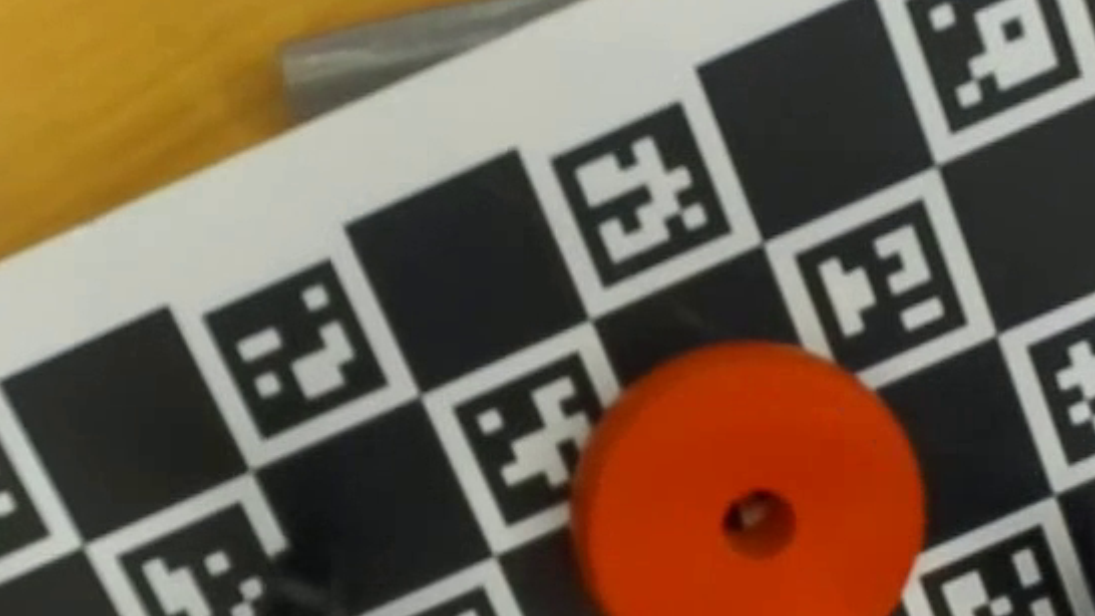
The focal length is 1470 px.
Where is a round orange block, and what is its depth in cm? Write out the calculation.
Location: (751, 512)
Edge pixels: (572, 513), (923, 513)
Size in the image = 923 − 572 = 351 px
Real size ≈ 3.7 cm
Depth = focal length × real size ÷ size in the image = 1470 × 3.7 ÷ 351 = 15.5 cm
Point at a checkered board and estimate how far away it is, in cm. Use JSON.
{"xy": [1081, 211], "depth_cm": 15.8}
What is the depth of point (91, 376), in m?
0.15
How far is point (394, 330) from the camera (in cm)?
15.6
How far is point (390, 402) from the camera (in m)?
0.16
